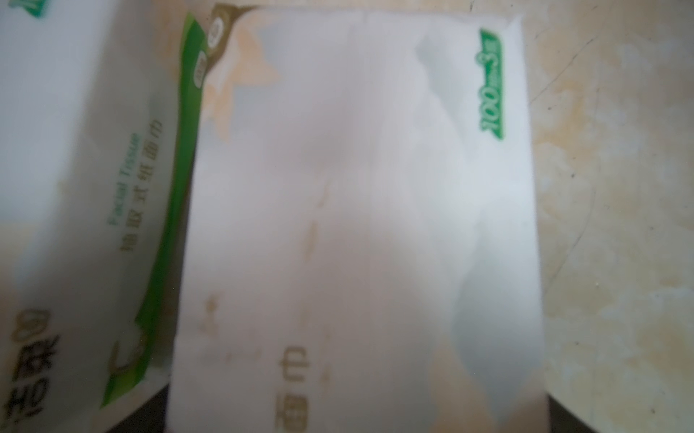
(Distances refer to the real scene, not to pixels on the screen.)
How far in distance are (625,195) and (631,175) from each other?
1.0 cm

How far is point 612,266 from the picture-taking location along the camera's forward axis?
0.113 meters

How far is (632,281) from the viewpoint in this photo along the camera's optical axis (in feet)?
0.369

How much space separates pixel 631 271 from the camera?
0.113 metres

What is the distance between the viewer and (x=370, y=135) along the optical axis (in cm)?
6.0

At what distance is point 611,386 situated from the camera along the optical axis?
0.345ft

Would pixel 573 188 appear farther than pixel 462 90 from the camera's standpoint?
Yes

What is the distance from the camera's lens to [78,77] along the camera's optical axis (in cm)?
6.3

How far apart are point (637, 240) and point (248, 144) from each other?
173 mm

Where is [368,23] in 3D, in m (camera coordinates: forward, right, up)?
(0.064, 0.005, 0.047)

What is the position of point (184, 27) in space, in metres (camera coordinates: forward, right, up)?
(0.092, -0.063, 0.066)

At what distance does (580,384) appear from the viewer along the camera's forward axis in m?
0.105

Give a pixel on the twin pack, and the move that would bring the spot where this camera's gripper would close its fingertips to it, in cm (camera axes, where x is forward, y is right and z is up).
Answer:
(75,149), offset (-3.4, -7.0, 6.6)

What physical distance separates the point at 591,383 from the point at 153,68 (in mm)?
206

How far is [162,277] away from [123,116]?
0.188ft

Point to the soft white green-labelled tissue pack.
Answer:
[356,226]

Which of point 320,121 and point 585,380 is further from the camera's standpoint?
point 585,380

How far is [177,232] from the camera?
0.102 m
